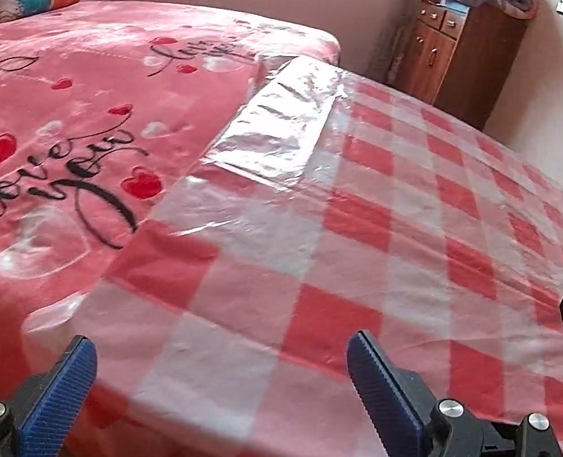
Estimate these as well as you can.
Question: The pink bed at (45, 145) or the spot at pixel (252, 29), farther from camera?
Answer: The spot at pixel (252, 29).

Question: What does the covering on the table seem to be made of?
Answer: It looks like shiny, see-through plastic over a checked pattern.

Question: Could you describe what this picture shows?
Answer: A gripper is held over a red and white checked table next to a bed with a pink, heart-patterned cover, with a wooden cabinet in the background.

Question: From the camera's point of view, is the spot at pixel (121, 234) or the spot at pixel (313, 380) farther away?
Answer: The spot at pixel (121, 234).

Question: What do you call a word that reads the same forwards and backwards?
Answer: A palindrome

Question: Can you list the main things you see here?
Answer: Table, bed, wooden cabinet, gripper fingers

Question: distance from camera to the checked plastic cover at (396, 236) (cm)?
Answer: Approx. 27 centimeters.

